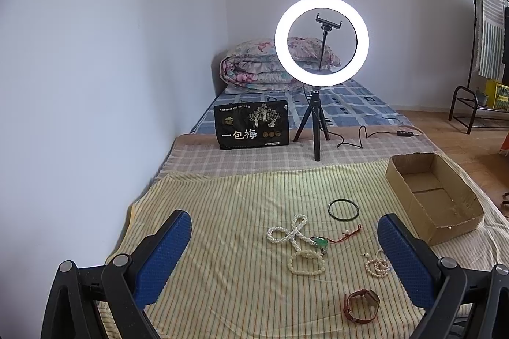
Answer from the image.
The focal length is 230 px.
the black snack bag at [243, 123]_width = 14 cm.
the black snack bag at [243, 123] actual length = 23 cm.
direct distance the tripod at [314, 105]–the brown-strap watch at [369, 295] = 52 cm.
closer to camera (the brown-strap watch at [369, 295] vs the tripod at [314, 105]) = The brown-strap watch.
the black snack bag at [243, 123] ↔ the striped yellow cloth at [231, 303] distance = 52 cm.
